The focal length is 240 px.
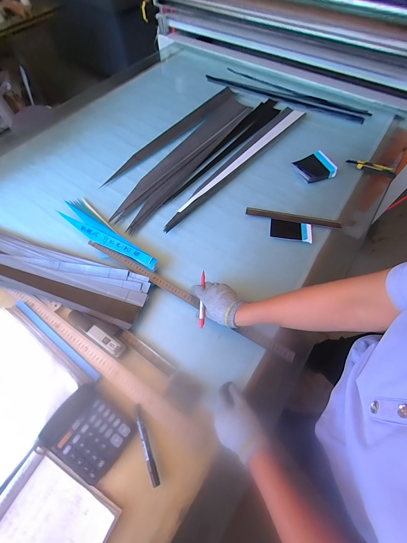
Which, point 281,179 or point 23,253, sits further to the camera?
point 281,179

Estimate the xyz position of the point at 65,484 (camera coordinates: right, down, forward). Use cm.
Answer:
(-25.7, 39.6, 44.3)

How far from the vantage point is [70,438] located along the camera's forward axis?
18.43 inches

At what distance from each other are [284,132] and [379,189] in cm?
75.4

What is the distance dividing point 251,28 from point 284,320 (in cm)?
190.2

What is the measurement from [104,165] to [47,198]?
24.1 centimetres

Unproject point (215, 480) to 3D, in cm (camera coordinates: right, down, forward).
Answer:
(6.0, 104.1, 118.2)

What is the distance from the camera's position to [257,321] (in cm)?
47.4

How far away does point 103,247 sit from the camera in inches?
27.07

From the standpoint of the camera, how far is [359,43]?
1331 millimetres

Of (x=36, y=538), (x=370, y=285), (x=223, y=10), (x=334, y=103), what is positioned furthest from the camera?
(x=223, y=10)

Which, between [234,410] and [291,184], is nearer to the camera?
[234,410]

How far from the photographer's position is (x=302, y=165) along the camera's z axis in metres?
0.893

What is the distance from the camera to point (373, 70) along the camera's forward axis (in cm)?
130.4

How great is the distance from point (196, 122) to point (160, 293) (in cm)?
82.8

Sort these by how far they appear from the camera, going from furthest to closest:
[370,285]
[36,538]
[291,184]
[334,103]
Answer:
[334,103]
[291,184]
[36,538]
[370,285]

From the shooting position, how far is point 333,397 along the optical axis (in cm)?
46.9

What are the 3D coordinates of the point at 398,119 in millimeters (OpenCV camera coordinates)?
(991, -771, 1210)

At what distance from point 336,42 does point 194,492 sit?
2098 mm

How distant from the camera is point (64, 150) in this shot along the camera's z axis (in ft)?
3.126

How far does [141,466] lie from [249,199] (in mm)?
778

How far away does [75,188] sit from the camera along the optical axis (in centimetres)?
86.5

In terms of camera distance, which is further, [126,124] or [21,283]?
[126,124]
